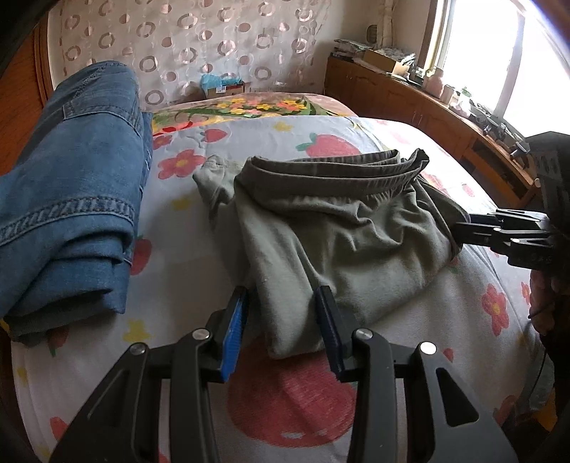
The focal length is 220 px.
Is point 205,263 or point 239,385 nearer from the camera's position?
point 239,385

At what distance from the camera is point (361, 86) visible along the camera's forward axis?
1.39 meters

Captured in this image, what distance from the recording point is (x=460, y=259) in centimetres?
16.2

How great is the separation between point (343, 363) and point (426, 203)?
16.2cm

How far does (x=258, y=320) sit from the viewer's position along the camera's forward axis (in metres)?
0.12

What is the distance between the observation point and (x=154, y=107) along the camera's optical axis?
134.2 cm

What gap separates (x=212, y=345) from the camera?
0.238 feet

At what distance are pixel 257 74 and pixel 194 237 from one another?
75.68 inches

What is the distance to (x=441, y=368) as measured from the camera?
2.00 inches

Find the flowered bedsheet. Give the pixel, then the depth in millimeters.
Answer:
[409,320], 120 millimeters

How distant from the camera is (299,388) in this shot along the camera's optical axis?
97 mm

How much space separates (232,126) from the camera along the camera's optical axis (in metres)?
0.26

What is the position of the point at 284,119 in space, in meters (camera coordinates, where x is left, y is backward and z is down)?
(-0.002, -0.288, -0.172)

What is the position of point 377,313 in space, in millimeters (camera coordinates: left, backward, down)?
(-56, -117, 46)

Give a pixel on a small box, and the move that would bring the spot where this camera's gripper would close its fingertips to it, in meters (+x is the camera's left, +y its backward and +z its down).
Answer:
(223, 85), offset (0.474, -1.245, -1.229)

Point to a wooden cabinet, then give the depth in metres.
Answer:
[445,118], 0.882 metres

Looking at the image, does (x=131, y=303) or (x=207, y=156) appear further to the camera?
(x=207, y=156)

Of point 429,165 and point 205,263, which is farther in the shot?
point 429,165

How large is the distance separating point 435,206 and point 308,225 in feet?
0.41

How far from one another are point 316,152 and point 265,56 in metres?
1.82
